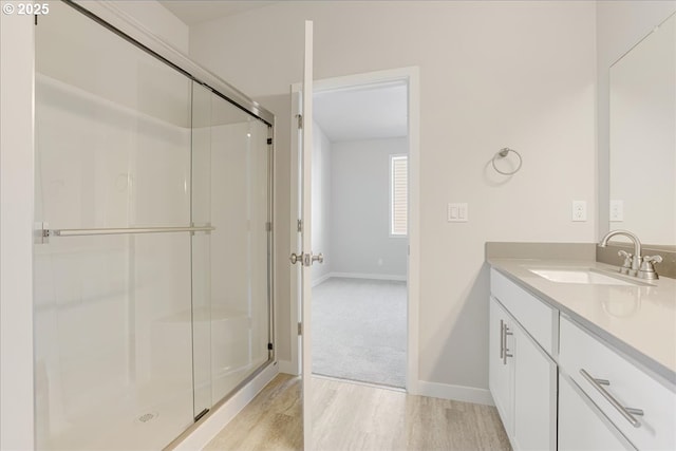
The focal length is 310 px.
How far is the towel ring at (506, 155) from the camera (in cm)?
185.4
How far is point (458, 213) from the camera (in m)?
1.931
